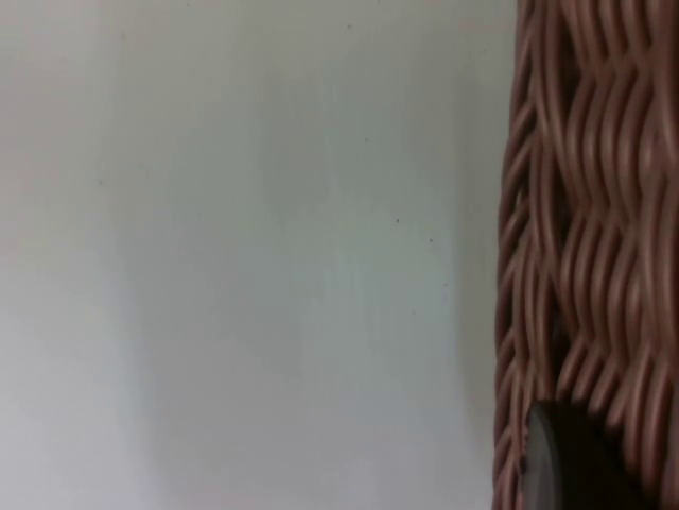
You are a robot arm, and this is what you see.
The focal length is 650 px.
I need the actual distance from point <490, 377> to point <232, 401>, not the on-screen one. Report lengths in centimetres. Just the number.
10.2
Is point <452, 453> located more distant from the camera compared to point <82, 227>?
Yes
closer to camera: point <490, 377> or point <232, 401>?
point <232, 401>
How much distance separates the camera from point <19, 421> in centimetres? Just the number.
20.2
What is the distance between point <386, 285> and point <452, 453>, measured point to point in centimetres? Just the number.
7.7
I'm wondering how far point <82, 227> is from point <19, 421>. Report lengths in centimetres. Just the number.
6.3
Estimate the camera's range to point <90, 231>. Report lengths in centimetres. Just the number.
19.7
